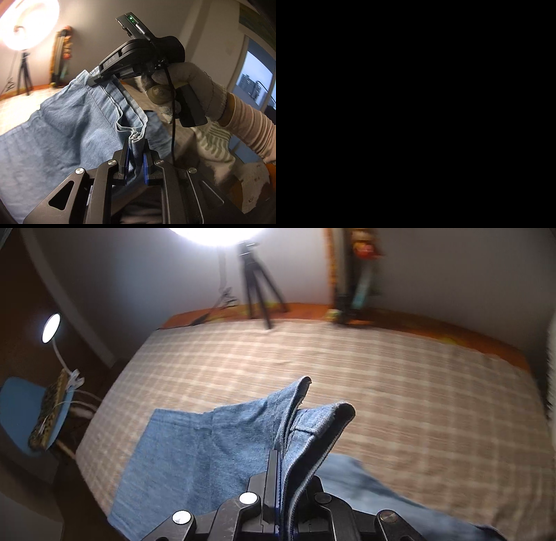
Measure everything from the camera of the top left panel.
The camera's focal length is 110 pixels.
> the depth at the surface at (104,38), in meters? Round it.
0.51
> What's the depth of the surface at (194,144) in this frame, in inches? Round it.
18
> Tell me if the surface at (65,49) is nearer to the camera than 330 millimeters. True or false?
False.
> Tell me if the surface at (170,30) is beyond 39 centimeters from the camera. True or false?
True.
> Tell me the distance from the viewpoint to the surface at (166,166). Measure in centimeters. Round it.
7
